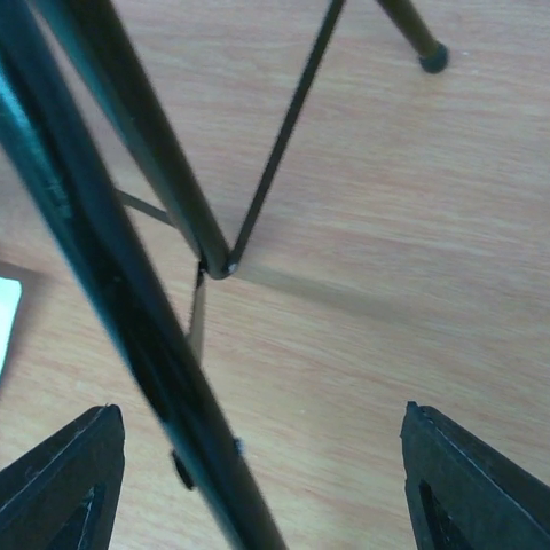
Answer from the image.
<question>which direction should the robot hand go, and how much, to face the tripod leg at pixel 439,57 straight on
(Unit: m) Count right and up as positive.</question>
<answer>[+0.117, +0.071]</answer>
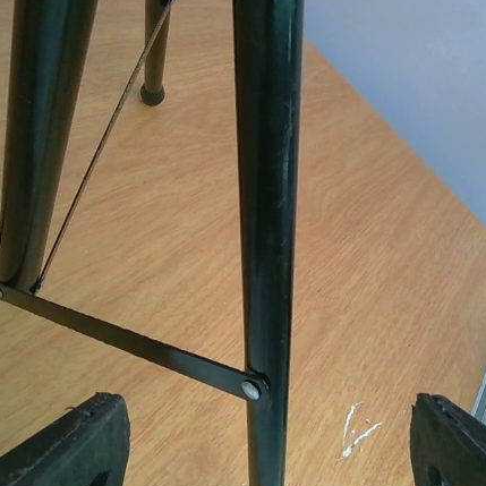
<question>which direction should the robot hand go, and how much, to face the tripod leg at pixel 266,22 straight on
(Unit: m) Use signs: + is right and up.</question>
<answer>[-0.001, +0.077]</answer>
